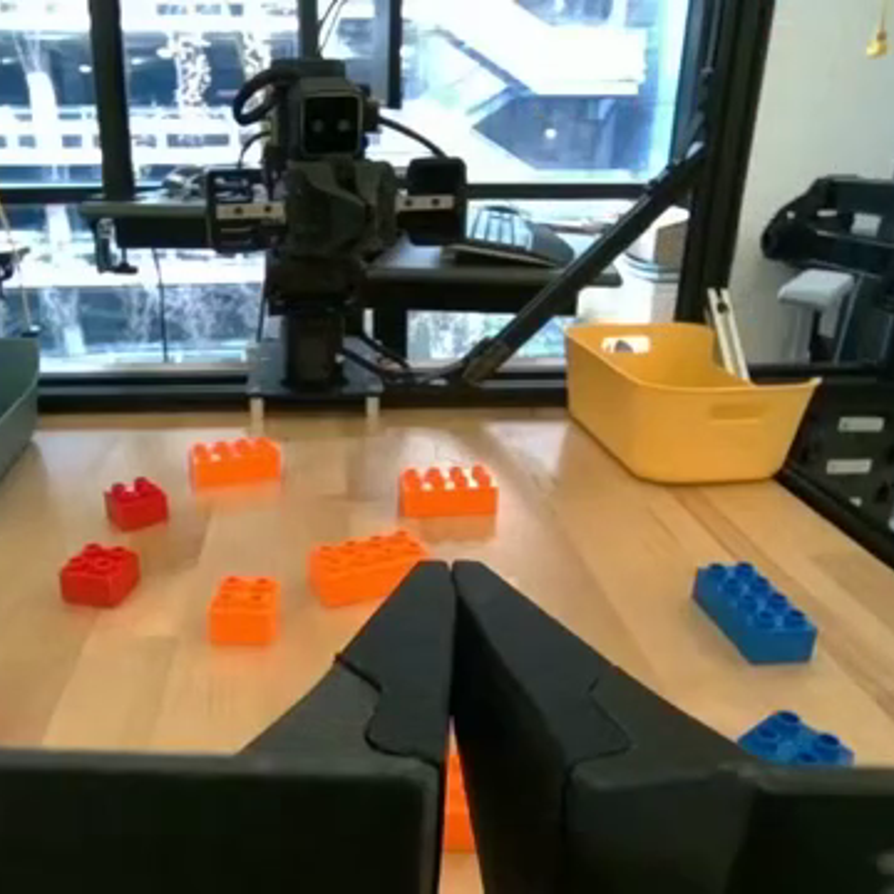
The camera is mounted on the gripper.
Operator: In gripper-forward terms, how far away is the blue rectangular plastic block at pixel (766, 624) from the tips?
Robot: 249mm forward.
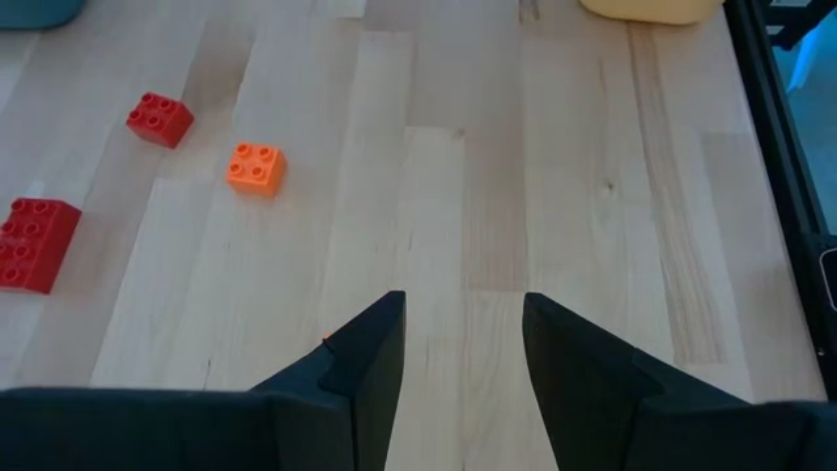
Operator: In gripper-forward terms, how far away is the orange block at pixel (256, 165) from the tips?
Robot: 207mm forward.
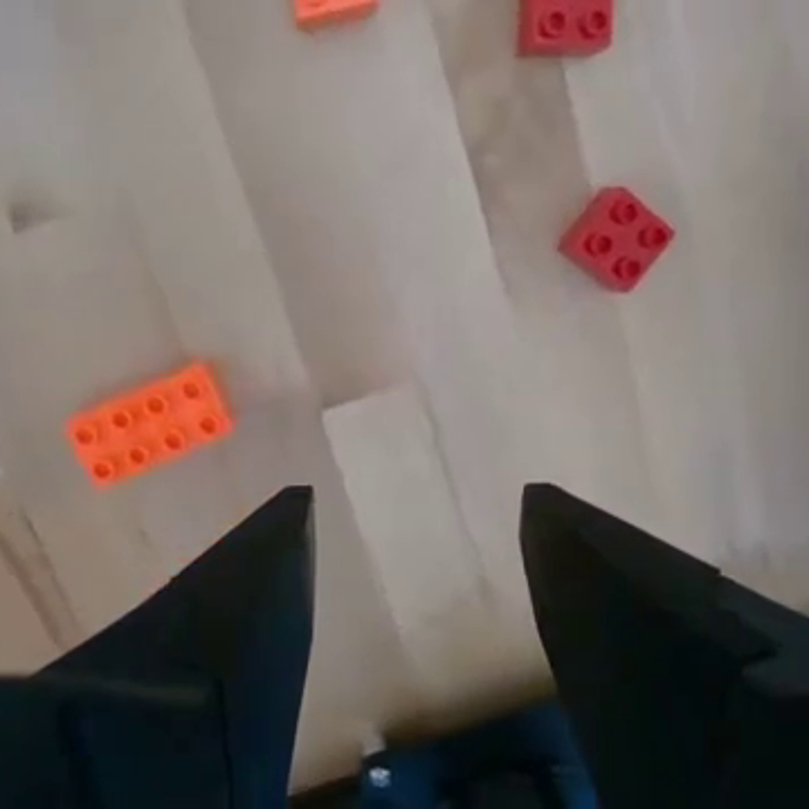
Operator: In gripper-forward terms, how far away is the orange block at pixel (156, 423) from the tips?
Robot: 184mm forward.
